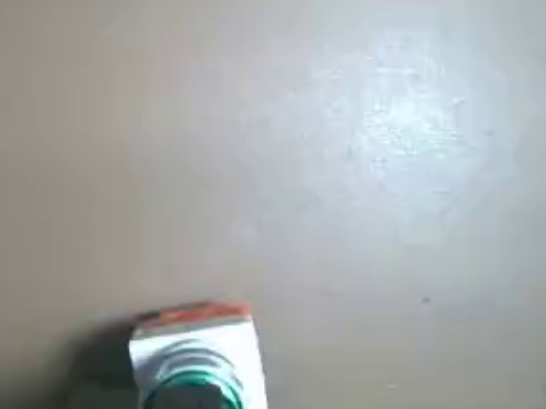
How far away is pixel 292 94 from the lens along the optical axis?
0.826 feet

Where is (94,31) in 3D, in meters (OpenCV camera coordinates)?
(-0.061, -0.059, 0.244)

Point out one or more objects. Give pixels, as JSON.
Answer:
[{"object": "green button", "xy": [229, 398]}]

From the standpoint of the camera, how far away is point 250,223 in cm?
25.5

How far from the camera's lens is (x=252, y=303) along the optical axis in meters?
0.258

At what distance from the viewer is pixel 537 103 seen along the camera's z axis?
10.19 inches

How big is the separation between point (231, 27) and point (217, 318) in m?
0.097

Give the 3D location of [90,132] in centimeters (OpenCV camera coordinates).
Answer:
(-6.3, -2.5, 24.7)

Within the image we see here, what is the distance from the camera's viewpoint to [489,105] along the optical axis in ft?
0.845

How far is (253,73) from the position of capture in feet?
0.820

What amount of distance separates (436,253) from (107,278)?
0.375 feet

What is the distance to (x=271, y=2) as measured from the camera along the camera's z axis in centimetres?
24.8

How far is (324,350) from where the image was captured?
0.858 feet

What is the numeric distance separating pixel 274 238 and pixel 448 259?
0.198 ft

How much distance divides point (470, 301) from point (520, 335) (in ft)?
0.070
